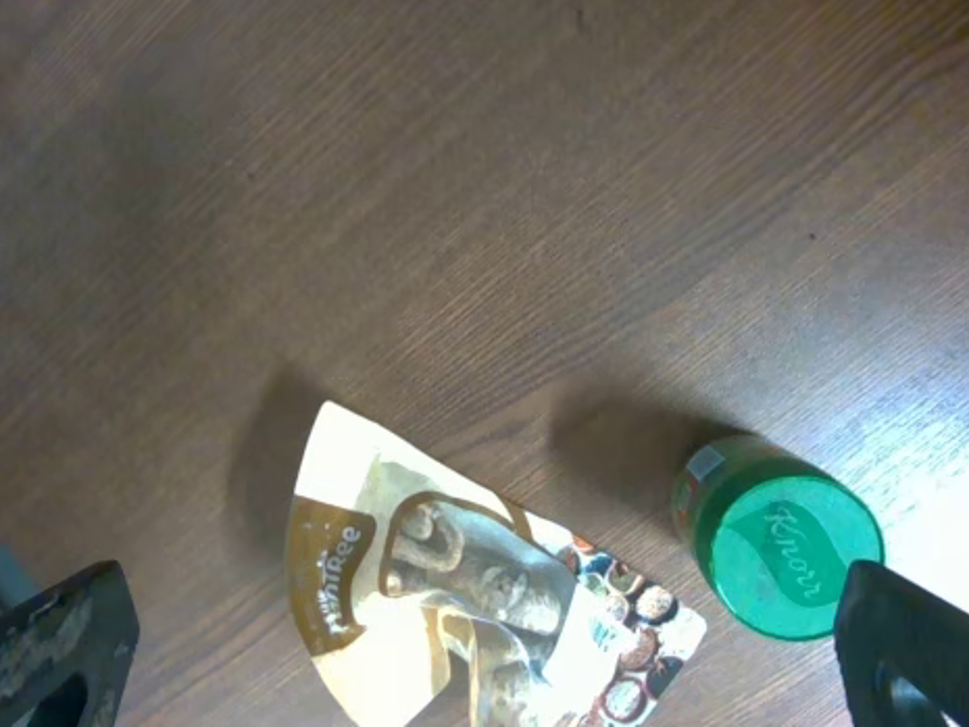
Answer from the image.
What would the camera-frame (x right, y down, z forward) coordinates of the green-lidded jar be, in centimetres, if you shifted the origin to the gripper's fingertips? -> 10.8, 3.2, 15.9
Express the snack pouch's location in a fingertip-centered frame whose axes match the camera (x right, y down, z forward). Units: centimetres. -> -2.6, 6.9, 21.8
